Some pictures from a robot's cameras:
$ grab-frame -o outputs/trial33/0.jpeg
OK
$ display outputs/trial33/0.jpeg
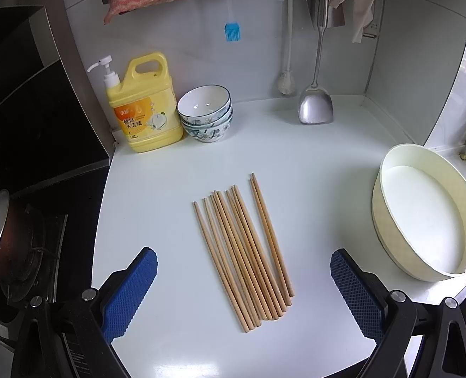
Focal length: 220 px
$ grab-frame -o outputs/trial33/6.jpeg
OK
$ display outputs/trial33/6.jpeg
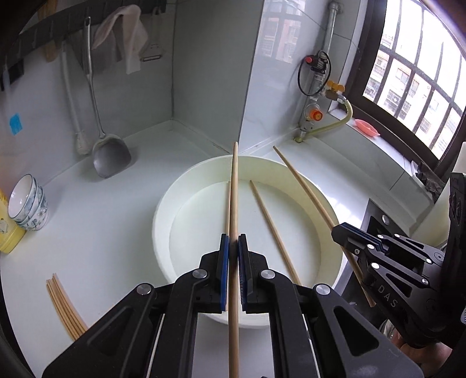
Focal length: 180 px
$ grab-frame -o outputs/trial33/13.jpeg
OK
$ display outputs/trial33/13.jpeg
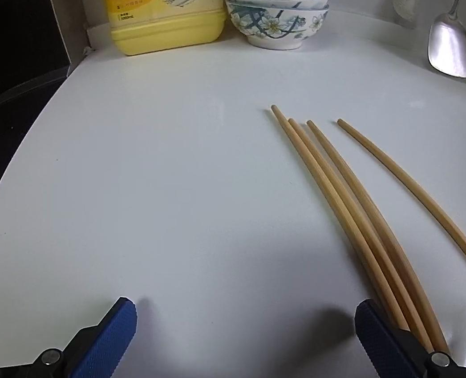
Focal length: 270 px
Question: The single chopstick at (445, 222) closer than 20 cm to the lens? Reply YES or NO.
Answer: YES

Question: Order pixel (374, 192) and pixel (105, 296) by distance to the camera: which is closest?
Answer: pixel (105, 296)

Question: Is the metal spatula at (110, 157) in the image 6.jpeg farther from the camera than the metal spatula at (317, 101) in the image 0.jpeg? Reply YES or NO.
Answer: NO

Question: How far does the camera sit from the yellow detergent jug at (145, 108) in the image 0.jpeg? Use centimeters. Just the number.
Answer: 40.1

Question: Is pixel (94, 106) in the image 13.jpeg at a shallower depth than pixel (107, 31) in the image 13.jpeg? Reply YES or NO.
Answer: YES

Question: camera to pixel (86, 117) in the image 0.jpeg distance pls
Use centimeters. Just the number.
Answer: 38.4

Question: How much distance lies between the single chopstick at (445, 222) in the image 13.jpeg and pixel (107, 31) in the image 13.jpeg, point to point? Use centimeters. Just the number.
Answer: 44.9

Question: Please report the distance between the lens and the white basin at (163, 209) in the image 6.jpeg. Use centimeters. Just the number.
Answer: 24.9

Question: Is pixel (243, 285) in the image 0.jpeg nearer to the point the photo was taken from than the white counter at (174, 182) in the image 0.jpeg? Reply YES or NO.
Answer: YES

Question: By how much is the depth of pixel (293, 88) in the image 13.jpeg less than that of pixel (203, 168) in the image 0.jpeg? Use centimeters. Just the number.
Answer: 21.6

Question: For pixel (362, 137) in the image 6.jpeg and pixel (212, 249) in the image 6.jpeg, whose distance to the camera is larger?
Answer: pixel (362, 137) in the image 6.jpeg

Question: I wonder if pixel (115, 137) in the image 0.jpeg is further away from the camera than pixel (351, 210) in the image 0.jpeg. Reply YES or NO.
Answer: YES

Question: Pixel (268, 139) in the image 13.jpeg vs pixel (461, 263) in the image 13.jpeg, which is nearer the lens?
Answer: pixel (461, 263) in the image 13.jpeg

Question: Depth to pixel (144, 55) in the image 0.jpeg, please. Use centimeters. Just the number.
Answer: 33.9

